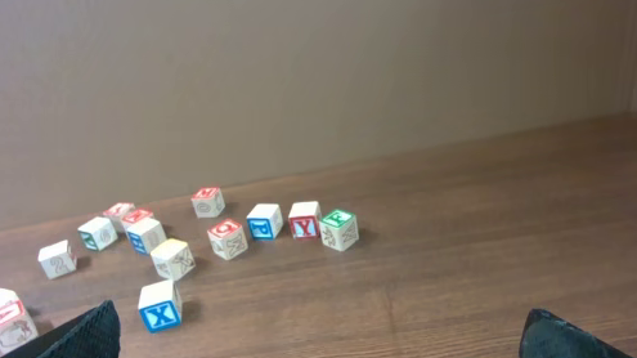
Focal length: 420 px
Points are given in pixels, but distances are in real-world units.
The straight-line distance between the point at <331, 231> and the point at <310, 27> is 28 cm.
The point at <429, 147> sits 63 cm from the camera.
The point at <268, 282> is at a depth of 41 cm.
